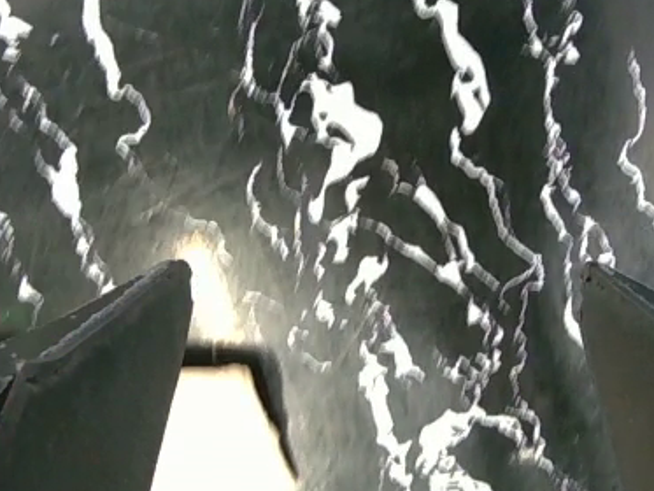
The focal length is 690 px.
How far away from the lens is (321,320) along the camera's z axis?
30.1 cm

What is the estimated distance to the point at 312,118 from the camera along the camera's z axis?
0.283 metres

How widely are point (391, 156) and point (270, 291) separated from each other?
0.258 feet

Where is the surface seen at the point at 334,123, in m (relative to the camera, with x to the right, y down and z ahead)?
(0.003, -0.050, 0.282)

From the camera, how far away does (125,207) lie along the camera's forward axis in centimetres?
30.5

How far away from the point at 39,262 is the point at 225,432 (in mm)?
112

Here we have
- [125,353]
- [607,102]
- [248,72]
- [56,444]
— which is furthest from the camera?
[248,72]

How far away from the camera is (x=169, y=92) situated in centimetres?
29.1

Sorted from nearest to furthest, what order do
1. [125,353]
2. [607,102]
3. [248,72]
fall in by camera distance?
[125,353] → [607,102] → [248,72]

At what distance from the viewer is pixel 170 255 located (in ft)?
1.005

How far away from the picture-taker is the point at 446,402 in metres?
0.299

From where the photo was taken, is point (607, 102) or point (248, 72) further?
point (248, 72)

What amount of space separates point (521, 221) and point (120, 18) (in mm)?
187

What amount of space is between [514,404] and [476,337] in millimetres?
34

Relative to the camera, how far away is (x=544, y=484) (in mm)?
300

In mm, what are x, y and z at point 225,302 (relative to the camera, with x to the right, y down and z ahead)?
(-44, 24, 307)

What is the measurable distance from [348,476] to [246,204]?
0.129 metres

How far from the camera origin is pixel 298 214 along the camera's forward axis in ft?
0.960

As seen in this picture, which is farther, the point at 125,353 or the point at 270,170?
the point at 270,170

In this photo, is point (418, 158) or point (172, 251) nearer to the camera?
point (418, 158)

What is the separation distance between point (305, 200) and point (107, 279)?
97mm

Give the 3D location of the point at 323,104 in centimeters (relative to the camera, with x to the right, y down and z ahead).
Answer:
(-0.1, -5.8, 28.1)

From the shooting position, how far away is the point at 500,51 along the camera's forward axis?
26.4 centimetres
